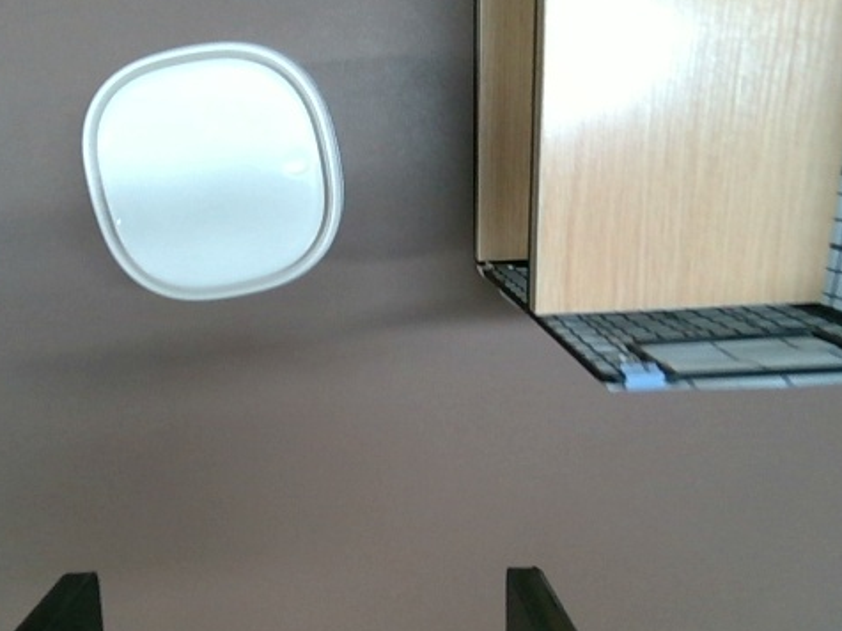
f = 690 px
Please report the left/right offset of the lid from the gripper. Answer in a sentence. Laterally, the lid lies away from the gripper tips by 6.4 cm to the left.
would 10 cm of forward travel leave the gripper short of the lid Yes.
